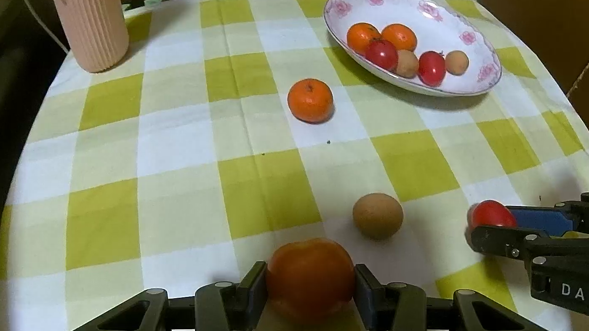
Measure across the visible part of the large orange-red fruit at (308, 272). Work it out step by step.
True span: about 3.5 cm
Opposite edges: (303, 241), (318, 322)
Span in the image = sqrt((318 - 303)^2 + (322 - 241)^2) = 82 px
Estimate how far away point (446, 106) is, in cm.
25.8
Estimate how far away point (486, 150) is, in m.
0.240
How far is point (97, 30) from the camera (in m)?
0.188
